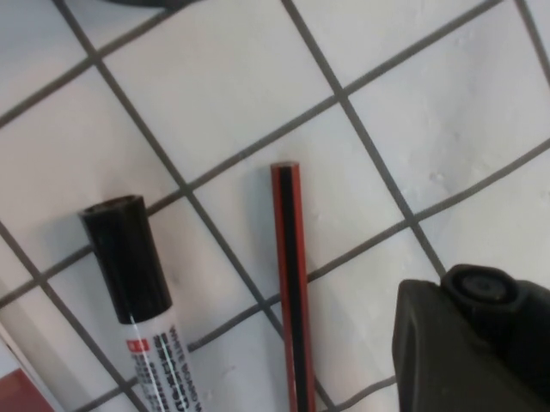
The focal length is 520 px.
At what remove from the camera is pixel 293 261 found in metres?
0.14

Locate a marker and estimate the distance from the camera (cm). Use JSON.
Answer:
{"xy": [130, 267], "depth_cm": 12.9}

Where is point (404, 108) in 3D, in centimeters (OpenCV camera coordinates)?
(3.4, -2.7, 13.4)

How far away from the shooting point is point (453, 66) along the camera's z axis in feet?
0.43

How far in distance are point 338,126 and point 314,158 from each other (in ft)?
0.03

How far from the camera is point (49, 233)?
14.0cm

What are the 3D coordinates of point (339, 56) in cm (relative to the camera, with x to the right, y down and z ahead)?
(1.7, -3.9, 13.1)

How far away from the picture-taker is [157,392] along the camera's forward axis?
13.6 centimetres

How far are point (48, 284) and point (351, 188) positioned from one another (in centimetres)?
8.6

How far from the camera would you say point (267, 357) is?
14.9 cm

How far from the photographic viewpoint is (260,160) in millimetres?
136

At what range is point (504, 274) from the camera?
0.358 feet

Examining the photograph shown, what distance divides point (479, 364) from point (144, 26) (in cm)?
10.6

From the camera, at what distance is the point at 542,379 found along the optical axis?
0.304 feet

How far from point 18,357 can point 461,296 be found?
11.8 cm
